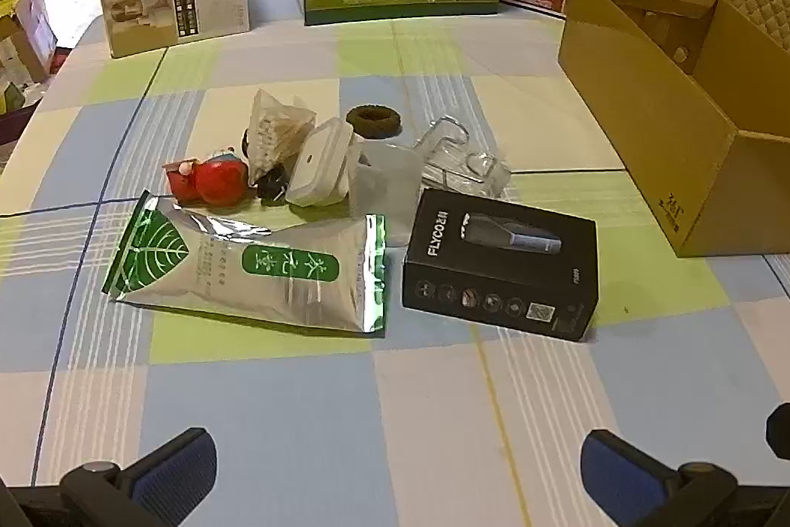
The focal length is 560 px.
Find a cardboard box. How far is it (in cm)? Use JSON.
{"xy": [738, 150], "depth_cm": 34.4}
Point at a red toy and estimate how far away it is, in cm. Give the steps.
Location: (217, 180)
Opposite edges: (204, 161), (212, 206)
Size in pixels = √((212 - 204)² + (206 - 161)²) = 46 px
Physical size ≈ 3.6 cm
Depth = focal length · physical size / size in pixels = 560 · 3.6 / 46 = 43.8 cm
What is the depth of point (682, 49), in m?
0.618
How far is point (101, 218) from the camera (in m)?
0.425
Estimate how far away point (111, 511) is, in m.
0.075
